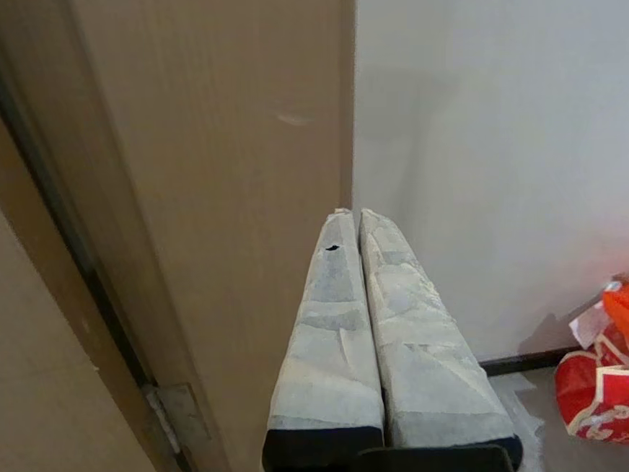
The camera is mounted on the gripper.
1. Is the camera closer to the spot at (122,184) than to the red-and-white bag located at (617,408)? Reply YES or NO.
YES
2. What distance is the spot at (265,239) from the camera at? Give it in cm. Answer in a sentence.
It's about 44.6 centimeters away.
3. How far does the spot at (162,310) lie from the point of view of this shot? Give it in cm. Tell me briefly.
Maybe 49.4 centimeters.
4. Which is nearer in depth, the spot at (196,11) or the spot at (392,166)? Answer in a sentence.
The closer one is the spot at (196,11).
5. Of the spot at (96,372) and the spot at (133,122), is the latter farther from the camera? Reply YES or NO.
NO
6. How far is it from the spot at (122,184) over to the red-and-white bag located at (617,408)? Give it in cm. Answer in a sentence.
I get 79.1 centimeters.
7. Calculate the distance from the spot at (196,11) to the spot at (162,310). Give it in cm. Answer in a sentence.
They're about 30.0 centimeters apart.
